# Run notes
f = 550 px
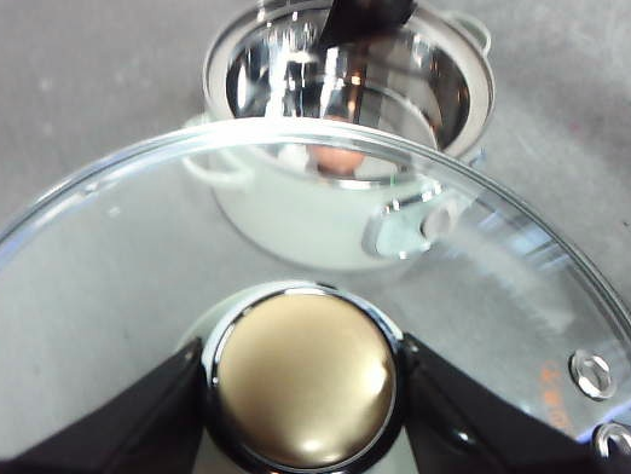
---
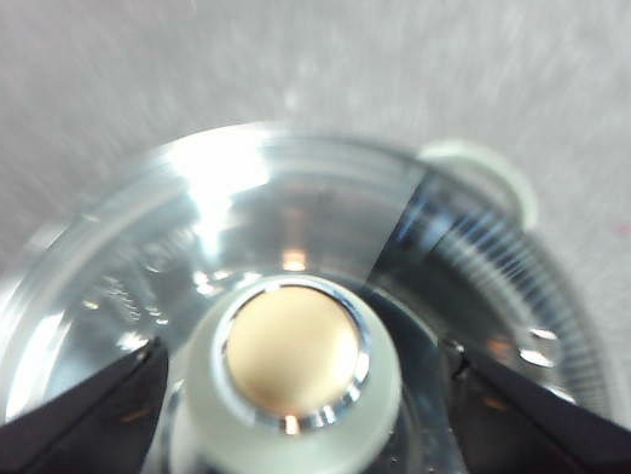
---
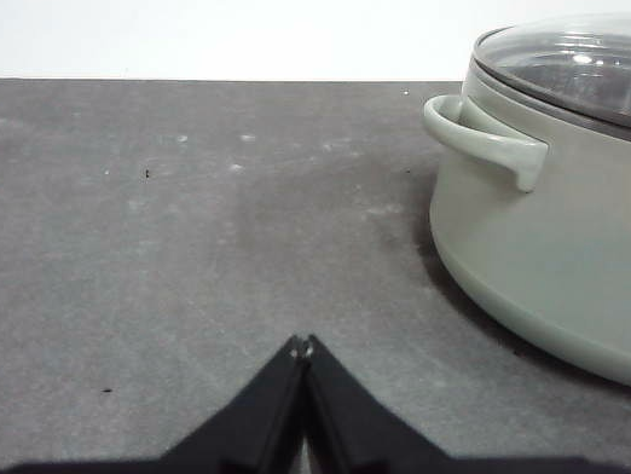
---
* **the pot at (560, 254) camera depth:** 26.0 cm.
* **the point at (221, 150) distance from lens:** 52.8 cm.
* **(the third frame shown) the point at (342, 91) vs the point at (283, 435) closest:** The point at (283, 435).
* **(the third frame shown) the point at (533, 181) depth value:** 25.8 cm.
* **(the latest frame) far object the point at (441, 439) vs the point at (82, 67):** The point at (82, 67).
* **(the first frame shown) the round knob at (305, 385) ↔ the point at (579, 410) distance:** 14.4 cm.
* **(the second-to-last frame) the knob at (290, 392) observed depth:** 15.4 cm.
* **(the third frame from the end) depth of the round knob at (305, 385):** 10.5 cm.
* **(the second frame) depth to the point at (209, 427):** 17.2 cm.
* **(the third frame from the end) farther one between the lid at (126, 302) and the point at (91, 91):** The point at (91, 91).
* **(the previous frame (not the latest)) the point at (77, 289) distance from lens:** 23.4 cm.
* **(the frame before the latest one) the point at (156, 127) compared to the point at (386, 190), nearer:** The point at (386, 190).
